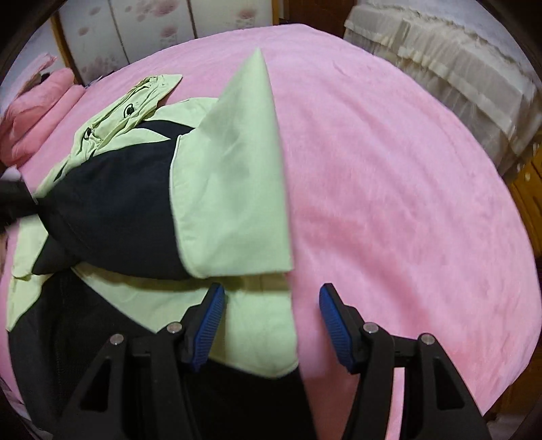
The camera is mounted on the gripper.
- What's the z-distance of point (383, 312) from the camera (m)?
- 0.13 meters from the camera.
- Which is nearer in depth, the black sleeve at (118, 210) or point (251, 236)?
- That's point (251, 236).
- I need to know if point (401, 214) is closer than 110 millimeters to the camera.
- No.
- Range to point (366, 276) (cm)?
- 14 centimeters or so.
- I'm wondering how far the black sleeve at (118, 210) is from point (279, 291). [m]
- Looks like 0.15 meters.
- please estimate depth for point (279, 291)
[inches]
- Roughly 5 inches.
